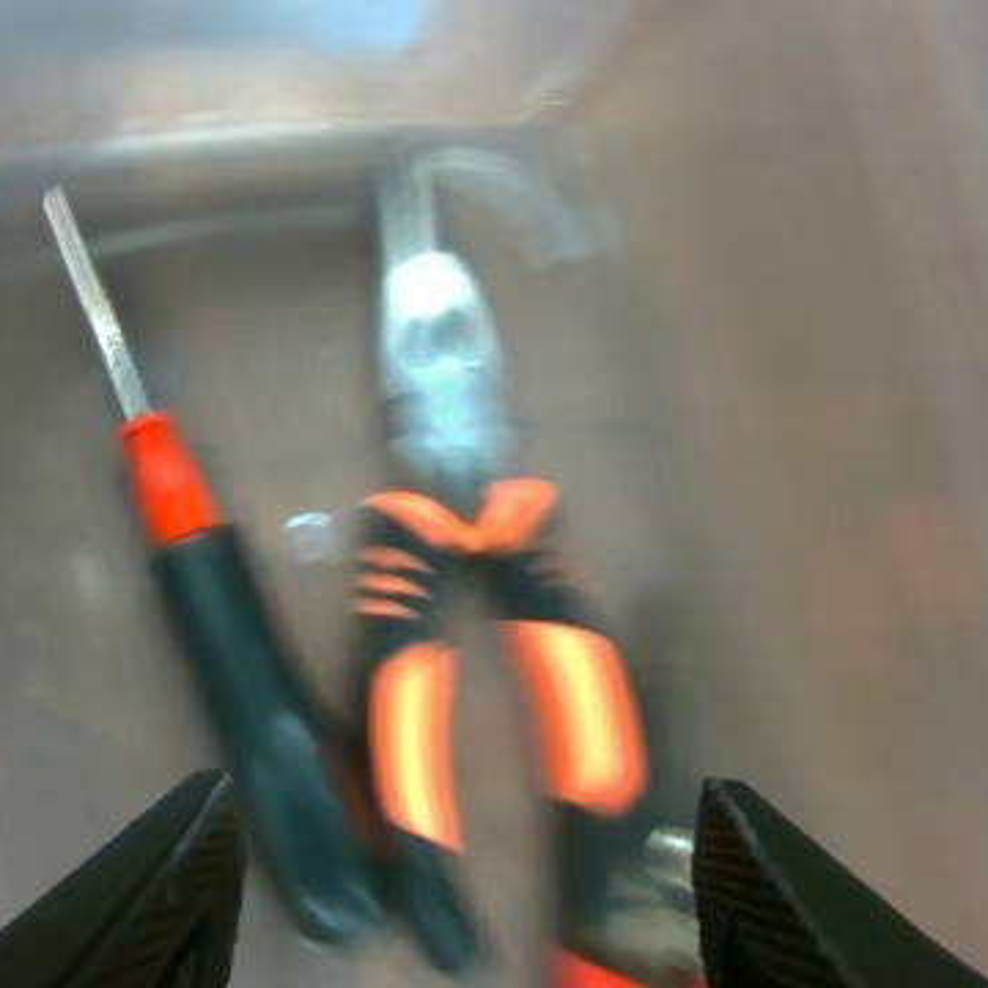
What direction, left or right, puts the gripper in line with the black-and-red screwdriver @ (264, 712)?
Left.
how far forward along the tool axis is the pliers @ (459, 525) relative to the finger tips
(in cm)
9.4cm.
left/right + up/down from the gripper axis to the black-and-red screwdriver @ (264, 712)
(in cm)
Left 3.6cm / down 3.0cm.
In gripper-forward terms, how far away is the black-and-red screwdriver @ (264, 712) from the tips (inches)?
2.1in.
